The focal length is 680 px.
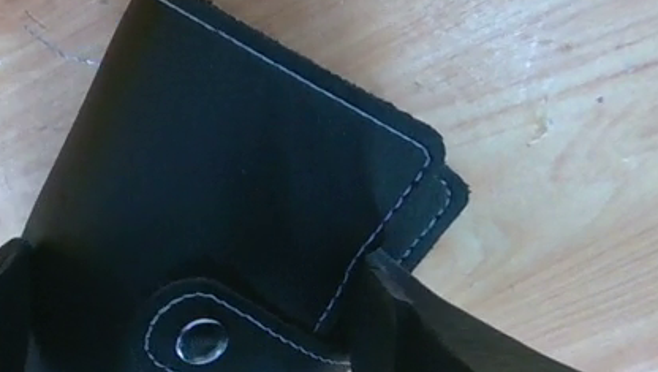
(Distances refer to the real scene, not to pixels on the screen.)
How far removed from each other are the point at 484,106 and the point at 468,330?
0.208 ft

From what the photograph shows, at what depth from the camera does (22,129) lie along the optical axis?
146mm

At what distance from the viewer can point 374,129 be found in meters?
0.12

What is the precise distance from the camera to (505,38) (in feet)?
0.47

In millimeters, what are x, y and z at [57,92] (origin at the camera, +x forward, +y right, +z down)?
(144, -60, -21)

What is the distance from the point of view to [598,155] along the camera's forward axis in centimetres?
15.4

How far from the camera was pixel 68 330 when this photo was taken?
0.416 ft

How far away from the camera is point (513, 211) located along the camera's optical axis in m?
0.16

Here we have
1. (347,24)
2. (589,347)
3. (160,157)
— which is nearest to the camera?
(160,157)

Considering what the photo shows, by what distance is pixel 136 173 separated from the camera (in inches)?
4.82

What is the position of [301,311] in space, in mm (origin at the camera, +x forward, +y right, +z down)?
(129, -6, 23)

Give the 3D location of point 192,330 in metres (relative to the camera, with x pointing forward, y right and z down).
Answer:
(0.124, -0.025, 0.027)

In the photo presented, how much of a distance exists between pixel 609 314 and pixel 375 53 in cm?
8.1

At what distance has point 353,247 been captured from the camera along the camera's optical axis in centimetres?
12.9

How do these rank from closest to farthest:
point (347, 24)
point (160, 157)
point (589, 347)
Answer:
1. point (160, 157)
2. point (347, 24)
3. point (589, 347)

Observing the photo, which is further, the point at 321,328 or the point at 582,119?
the point at 582,119

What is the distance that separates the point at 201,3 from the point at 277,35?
25 mm

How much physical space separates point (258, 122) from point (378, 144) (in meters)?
0.02

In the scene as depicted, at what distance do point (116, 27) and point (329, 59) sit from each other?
0.147ft

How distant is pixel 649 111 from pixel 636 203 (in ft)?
0.07

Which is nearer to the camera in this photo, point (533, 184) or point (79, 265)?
point (79, 265)

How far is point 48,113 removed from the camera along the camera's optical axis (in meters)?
0.14

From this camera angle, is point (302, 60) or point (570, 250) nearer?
point (302, 60)
